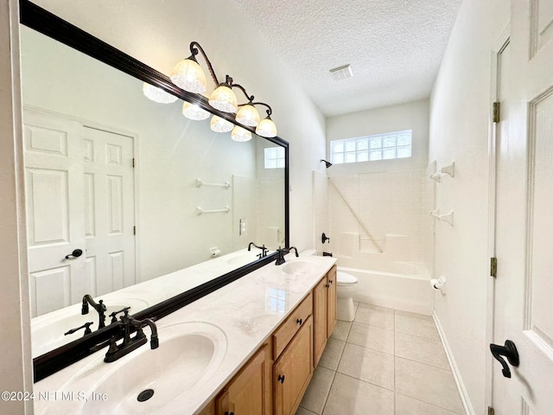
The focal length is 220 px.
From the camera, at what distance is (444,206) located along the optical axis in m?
2.12

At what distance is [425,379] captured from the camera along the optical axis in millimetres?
1668

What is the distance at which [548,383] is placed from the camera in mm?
521

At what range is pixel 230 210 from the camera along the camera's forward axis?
65.6 inches

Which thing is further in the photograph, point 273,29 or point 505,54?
point 273,29

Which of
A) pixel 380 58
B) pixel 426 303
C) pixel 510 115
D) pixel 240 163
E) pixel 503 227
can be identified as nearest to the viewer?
pixel 510 115

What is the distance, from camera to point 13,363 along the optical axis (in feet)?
1.08

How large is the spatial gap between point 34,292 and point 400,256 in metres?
3.71

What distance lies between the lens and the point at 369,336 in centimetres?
222

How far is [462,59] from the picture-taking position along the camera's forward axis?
1592 millimetres

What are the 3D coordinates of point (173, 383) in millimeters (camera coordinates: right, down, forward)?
(-399, 679, 841)

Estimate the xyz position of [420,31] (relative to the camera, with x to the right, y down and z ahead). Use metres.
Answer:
(1.23, -1.50, 1.86)

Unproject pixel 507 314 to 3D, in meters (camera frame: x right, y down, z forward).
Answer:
(0.79, 0.36, 0.74)

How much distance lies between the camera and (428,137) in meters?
3.09

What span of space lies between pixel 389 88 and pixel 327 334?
2934 mm

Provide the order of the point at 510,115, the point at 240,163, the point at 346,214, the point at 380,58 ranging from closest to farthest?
the point at 510,115 < the point at 240,163 < the point at 380,58 < the point at 346,214

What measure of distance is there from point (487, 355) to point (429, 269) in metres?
2.13

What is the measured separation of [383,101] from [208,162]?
2.87 meters

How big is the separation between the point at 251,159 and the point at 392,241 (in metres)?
2.62

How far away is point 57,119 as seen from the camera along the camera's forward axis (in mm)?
786

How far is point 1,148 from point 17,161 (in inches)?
1.1

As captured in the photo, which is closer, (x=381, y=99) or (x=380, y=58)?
(x=380, y=58)

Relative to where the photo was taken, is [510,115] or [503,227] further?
[503,227]
